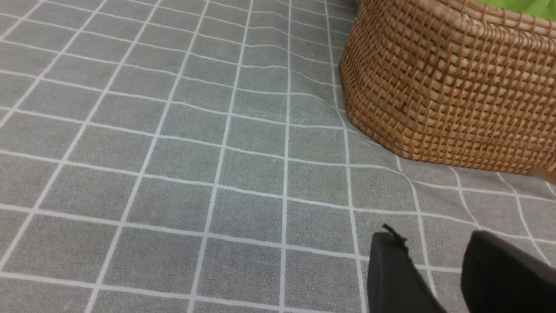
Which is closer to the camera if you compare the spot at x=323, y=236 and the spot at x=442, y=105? the spot at x=323, y=236
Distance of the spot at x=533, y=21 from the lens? about 255 mm
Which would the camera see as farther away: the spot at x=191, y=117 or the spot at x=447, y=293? the spot at x=191, y=117
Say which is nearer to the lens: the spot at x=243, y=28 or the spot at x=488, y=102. the spot at x=488, y=102
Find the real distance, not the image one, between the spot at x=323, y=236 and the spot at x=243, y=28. about 264 mm
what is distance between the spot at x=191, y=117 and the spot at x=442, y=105 about 190 mm
